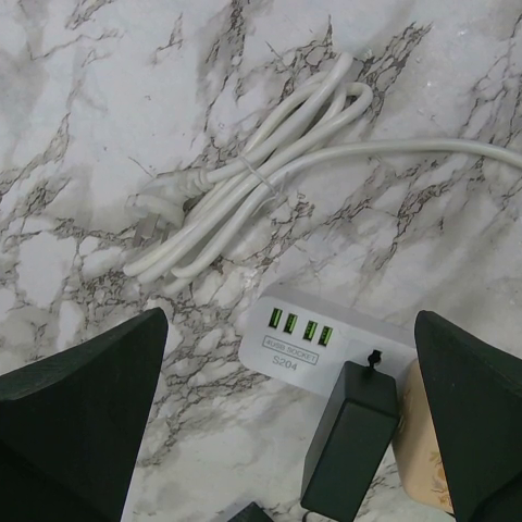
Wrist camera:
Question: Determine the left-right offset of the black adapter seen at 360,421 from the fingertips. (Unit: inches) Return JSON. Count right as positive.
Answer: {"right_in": 1.3}

